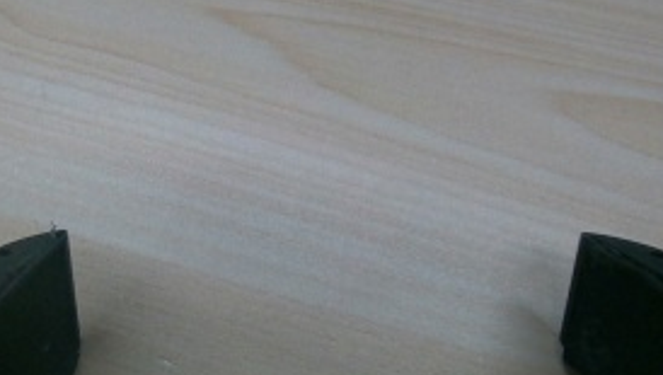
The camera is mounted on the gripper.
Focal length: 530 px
Is the spot at pixel x=381, y=27 less than 30 cm away from where the picture was taken? Return JSON. Answer: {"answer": true}
farther from camera: the spot at pixel x=238, y=284 or the spot at pixel x=441, y=114? Return JSON. Answer: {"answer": "spot at pixel x=441, y=114"}
Of the spot at pixel x=216, y=221 and the spot at pixel x=66, y=325, which sits deeper in the scene? Return JSON. Answer: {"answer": "spot at pixel x=216, y=221"}
Please compare the spot at pixel x=366, y=15 and the spot at pixel x=56, y=301 and say which is nearer to the camera. Return JSON. Answer: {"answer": "spot at pixel x=56, y=301"}
